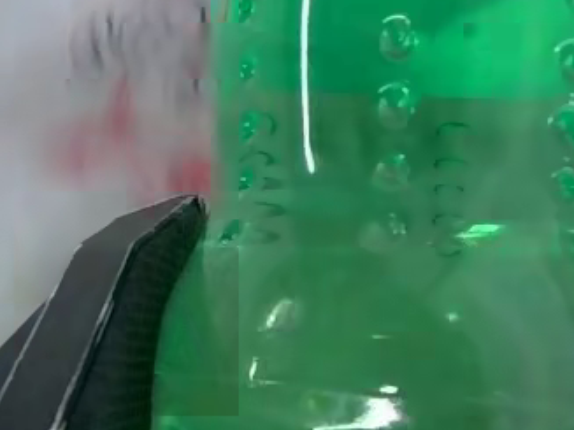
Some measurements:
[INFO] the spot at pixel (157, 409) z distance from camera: 7.4 cm.
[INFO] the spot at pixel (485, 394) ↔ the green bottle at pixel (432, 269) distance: 1.3 cm.
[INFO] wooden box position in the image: Not in this picture.
